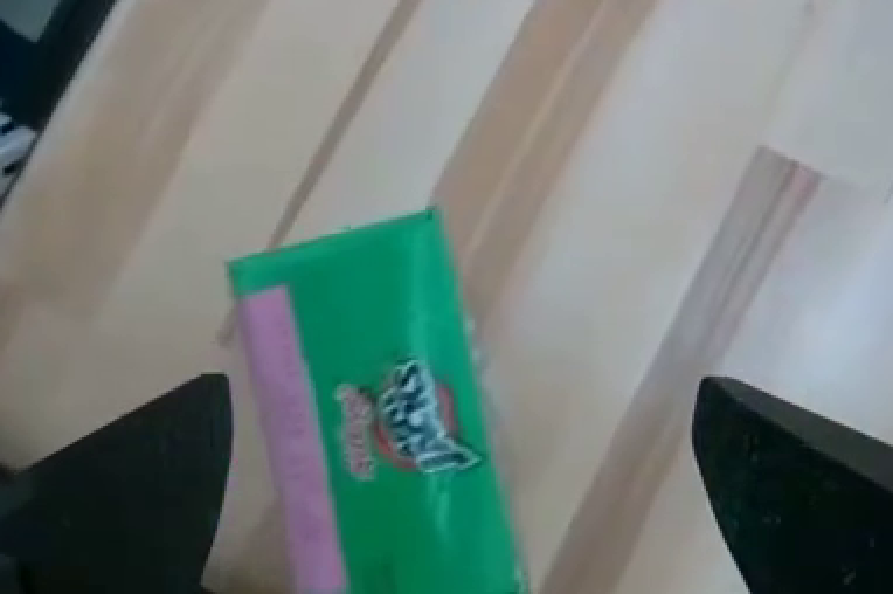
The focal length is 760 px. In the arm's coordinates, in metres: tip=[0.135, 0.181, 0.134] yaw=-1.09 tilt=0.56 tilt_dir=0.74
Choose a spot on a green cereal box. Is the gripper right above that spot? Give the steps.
Green cereal box: pixel (375, 426)
Spot straight below the gripper: (474, 408)
Gap right in the image ~ -0.017 m
Gap up in the image ~ -0.004 m
Image right, in the arm's axes = (cos(yaw), sin(yaw)) = (cos(-1.09), sin(-1.09)) = (0.462, -0.887)
Image up, in the arm's axes = (-sin(yaw), cos(yaw)) = (0.887, 0.462)
Move = gap right * image right + gap up * image up = -0.017 * (0.462, -0.887) + (-0.004) * (0.887, 0.462) = (-0.011, 0.013) m
New position = tip + move = (0.135, 0.181) + (-0.011, 0.013) = (0.124, 0.194) m
Length of the move = sqrt((-0.011)**2 + 0.013**2) = 0.017 m
Lined up (within 0.02 m)? 0.017 < 0.02, so yes
